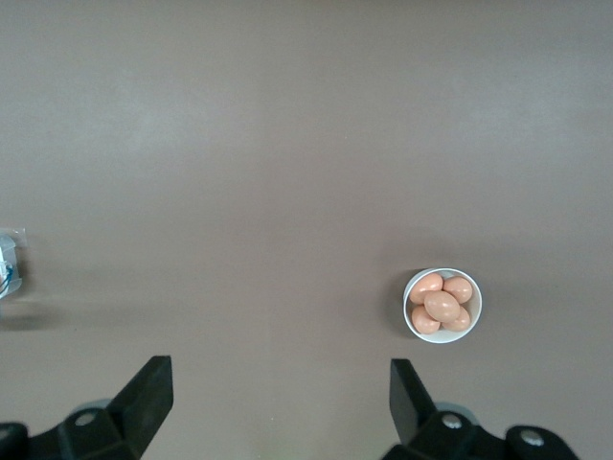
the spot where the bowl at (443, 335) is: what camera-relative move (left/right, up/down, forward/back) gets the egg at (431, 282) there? 0.023 meters to the right, 0.084 meters down and 0.011 meters forward.
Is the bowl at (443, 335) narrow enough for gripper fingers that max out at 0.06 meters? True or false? False.
